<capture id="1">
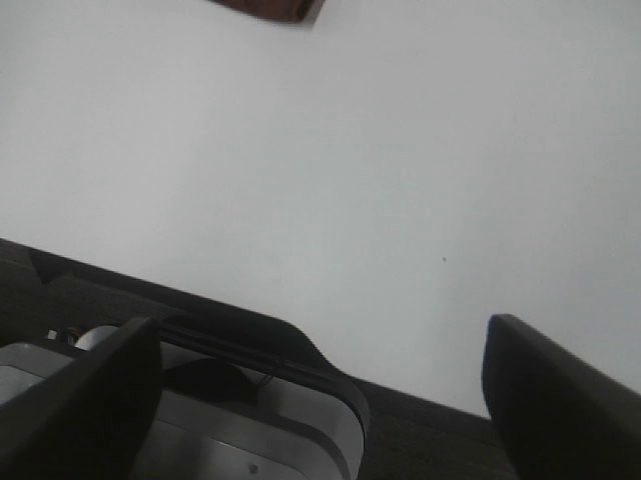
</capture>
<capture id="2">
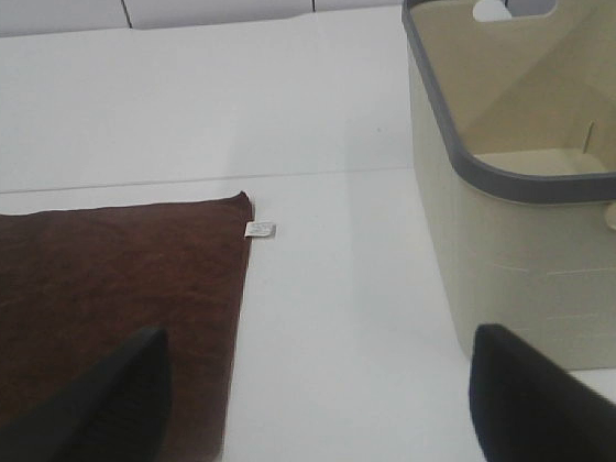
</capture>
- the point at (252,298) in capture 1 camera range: 15.5 in.
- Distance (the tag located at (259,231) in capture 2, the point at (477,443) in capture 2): 11.6 in.
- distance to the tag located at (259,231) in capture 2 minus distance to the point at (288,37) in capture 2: -14.0 in.
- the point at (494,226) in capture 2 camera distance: 13.2 in.
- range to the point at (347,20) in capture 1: 15.5 in.
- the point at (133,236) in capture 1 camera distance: 16.4 in.
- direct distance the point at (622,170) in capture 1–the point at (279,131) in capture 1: 9.8 in.
